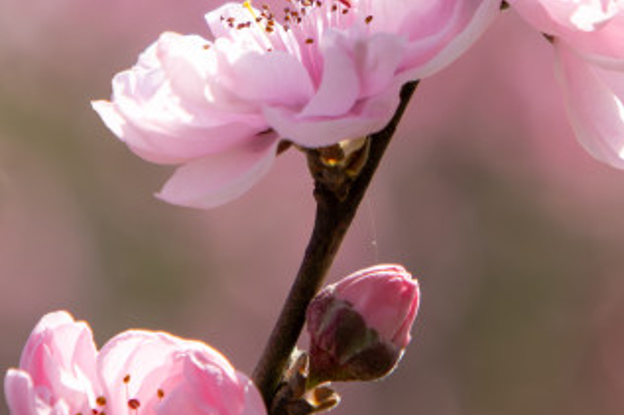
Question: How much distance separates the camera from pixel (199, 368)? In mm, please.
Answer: around 191 millimeters

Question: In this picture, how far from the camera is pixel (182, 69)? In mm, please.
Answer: around 198 millimeters

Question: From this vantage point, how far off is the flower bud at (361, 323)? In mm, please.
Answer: around 197 millimeters

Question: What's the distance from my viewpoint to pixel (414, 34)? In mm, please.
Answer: around 192 millimeters

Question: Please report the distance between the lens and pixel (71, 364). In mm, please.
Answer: around 196 millimeters

